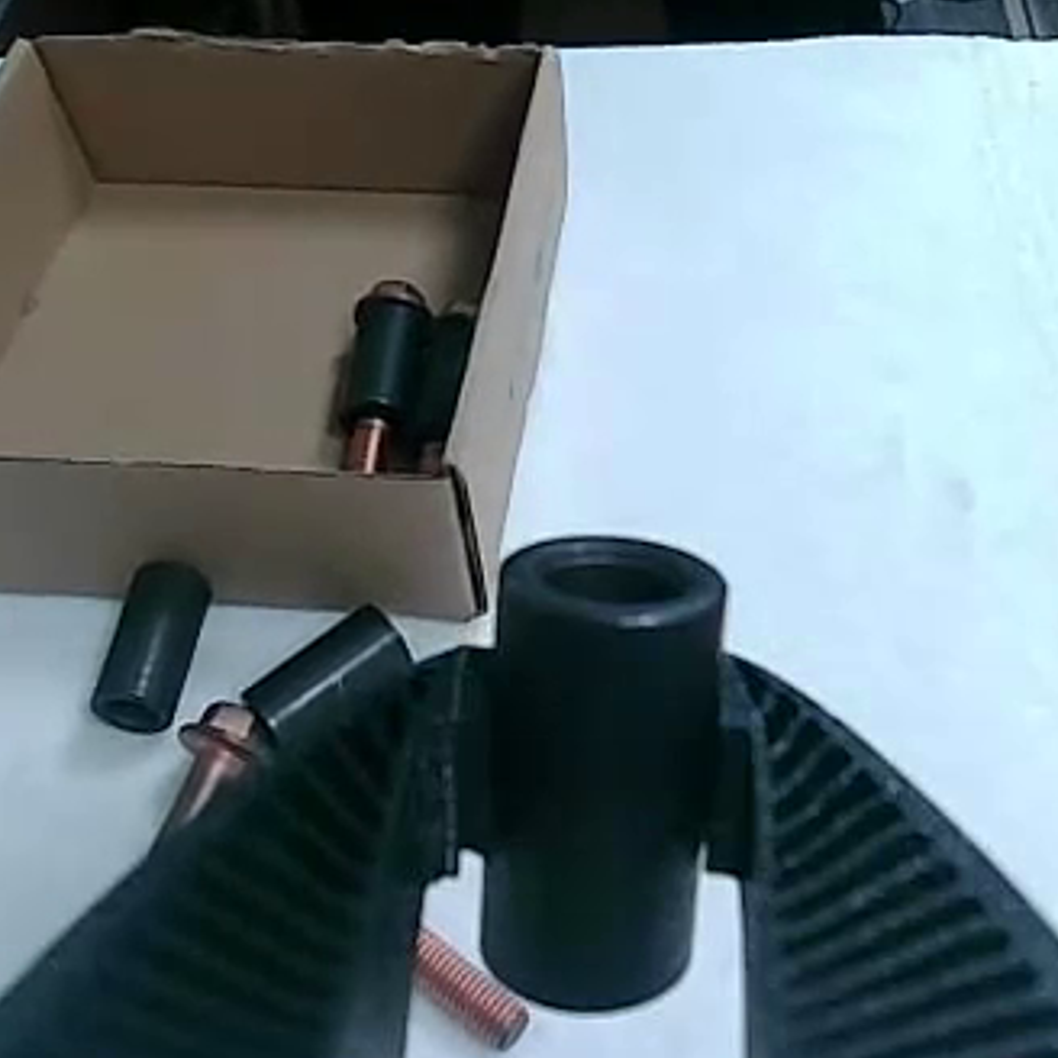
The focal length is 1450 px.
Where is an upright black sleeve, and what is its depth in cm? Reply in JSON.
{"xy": [604, 837], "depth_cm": 13.4}
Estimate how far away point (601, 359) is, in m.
0.383
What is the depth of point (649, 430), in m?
0.367
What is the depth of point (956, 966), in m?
0.097
